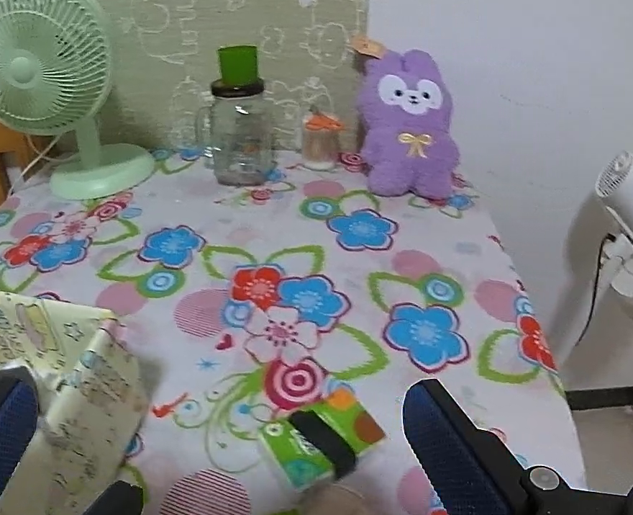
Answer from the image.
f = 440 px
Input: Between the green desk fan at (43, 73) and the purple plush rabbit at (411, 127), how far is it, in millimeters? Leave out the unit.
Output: 469
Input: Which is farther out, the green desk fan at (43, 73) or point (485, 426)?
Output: green desk fan at (43, 73)
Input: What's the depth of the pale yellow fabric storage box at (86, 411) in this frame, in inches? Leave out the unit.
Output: 8.1
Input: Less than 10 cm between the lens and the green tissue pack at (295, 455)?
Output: no
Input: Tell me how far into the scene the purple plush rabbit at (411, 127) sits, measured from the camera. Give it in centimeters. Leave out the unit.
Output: 56.5
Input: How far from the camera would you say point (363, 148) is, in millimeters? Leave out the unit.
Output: 604
